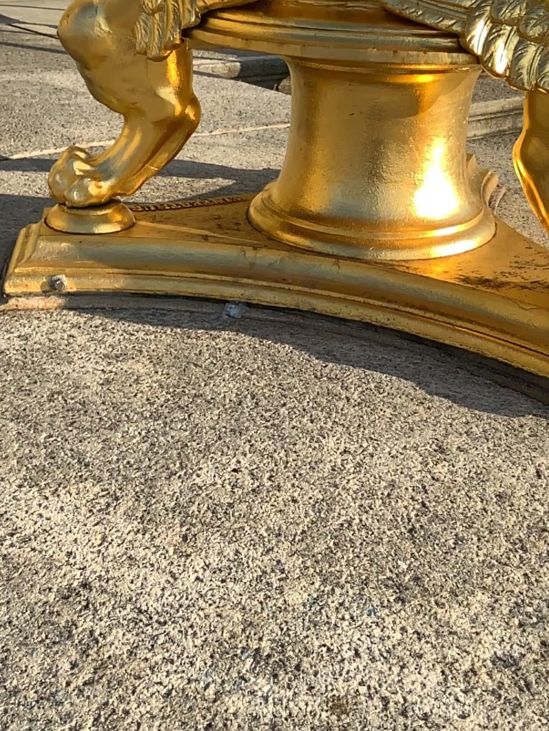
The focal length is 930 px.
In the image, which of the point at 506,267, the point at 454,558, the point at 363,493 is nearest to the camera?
the point at 454,558

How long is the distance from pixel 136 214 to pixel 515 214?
1.96 ft

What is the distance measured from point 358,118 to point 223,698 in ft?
2.33

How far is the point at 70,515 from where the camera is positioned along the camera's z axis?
744mm

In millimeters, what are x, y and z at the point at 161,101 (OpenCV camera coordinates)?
(-130, -307, 1084)

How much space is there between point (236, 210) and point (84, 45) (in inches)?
10.7

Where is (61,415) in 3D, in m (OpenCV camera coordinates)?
(-0.20, 0.05, 0.89)

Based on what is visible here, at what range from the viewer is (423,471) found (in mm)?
812

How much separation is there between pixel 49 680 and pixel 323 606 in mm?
192

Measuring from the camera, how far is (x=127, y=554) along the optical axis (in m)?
0.70

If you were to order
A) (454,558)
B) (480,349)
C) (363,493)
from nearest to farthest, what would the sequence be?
(454,558) → (363,493) → (480,349)

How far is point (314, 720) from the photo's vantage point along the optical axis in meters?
0.57

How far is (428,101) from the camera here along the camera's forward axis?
1052 millimetres

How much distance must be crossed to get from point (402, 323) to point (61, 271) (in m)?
0.41

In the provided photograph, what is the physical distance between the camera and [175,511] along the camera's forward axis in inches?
29.6

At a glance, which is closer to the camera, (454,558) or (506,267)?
(454,558)

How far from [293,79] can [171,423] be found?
49cm

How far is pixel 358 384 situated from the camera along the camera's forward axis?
3.11ft

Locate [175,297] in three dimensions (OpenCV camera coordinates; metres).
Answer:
(-0.12, -0.08, 1.11)

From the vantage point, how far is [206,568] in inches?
27.2

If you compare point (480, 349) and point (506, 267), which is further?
point (506, 267)

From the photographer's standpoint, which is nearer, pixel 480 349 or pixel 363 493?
pixel 363 493

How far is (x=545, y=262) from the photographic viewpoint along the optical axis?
1054 millimetres
